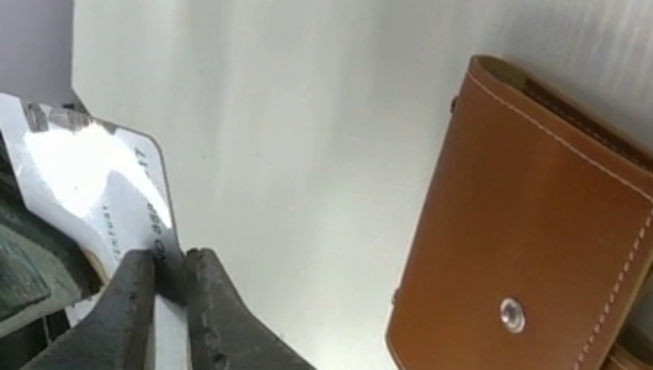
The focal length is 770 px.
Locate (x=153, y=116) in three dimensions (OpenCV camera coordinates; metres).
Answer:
(-0.119, -0.047, 0.517)

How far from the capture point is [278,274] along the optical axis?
0.377 metres

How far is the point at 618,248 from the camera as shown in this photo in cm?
18.5

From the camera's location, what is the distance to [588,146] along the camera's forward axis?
19.1 centimetres

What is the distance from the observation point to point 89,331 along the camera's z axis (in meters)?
0.096

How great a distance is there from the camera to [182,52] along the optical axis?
0.463 metres

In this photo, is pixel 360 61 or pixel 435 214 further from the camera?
pixel 360 61

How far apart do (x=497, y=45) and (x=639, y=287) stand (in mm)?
86

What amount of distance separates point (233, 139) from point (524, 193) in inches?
8.77

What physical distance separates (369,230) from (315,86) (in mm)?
68

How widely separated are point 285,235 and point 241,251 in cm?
5.3

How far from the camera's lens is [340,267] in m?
0.326

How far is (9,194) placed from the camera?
17.5cm

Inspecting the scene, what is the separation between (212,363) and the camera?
8.9cm

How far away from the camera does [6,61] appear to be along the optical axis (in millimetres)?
699

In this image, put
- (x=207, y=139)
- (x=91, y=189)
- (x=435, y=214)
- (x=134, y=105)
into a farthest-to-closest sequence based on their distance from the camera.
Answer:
(x=134, y=105) → (x=207, y=139) → (x=435, y=214) → (x=91, y=189)

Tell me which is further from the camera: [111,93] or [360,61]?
[111,93]

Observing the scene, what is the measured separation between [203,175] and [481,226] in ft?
0.823

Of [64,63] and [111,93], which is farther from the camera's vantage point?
[64,63]

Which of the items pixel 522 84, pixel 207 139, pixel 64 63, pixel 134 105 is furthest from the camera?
pixel 64 63

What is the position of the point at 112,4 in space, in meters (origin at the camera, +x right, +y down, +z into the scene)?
(-0.167, -0.142, 0.582)

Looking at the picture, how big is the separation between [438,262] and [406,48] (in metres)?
0.077

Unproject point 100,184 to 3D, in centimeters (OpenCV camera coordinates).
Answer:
(-4.4, 0.0, 14.6)
